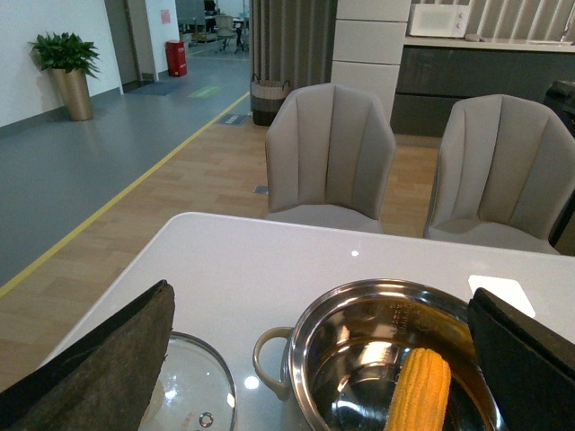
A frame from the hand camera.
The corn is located 274 mm from the end effector's fingertips.
